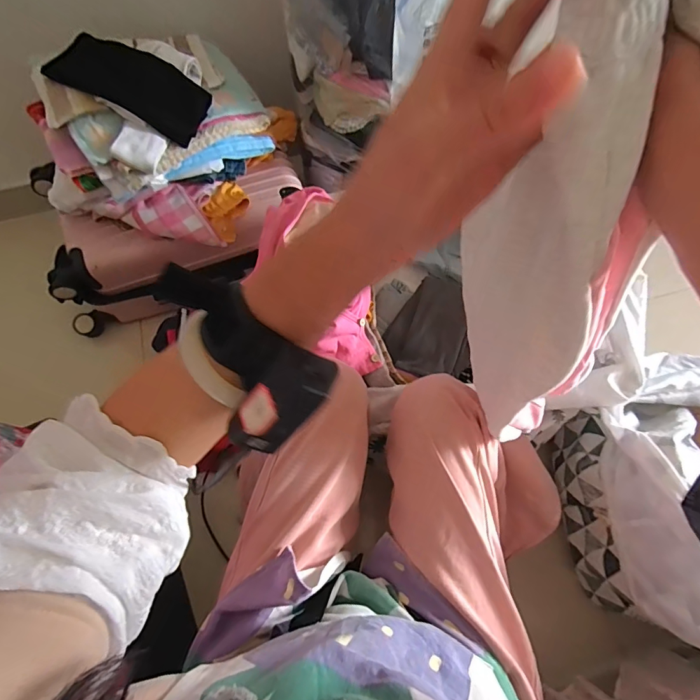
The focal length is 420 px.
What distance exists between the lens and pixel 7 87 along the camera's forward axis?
3.997 feet

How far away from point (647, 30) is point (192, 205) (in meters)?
0.842

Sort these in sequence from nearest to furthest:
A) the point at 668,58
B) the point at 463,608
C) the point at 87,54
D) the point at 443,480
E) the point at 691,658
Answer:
the point at 668,58, the point at 463,608, the point at 443,480, the point at 691,658, the point at 87,54

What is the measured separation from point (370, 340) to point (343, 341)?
0.053 meters

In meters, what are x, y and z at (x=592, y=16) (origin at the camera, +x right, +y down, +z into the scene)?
(0.080, -0.109, 0.141)

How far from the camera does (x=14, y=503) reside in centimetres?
21.6

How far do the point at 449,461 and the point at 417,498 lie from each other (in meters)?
0.058

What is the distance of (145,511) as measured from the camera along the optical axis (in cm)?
23.5

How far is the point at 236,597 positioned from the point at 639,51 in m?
0.507

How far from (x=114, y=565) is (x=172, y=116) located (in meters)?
0.800

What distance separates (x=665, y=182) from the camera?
0.565 ft

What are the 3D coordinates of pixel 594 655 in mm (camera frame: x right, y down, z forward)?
(436, 546, 721)

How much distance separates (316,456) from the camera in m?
0.481

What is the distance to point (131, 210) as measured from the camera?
0.848 meters

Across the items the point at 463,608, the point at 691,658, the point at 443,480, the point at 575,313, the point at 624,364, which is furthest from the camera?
the point at 691,658

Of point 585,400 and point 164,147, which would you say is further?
point 164,147

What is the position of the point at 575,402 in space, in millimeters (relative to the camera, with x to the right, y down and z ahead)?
(329, 78, 603)

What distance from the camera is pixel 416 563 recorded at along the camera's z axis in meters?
0.450

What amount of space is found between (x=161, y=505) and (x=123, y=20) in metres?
1.729

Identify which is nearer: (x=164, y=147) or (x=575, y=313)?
(x=575, y=313)

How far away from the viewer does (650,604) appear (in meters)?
0.564

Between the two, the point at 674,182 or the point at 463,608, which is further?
the point at 463,608

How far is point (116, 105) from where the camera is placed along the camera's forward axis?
30.10 inches
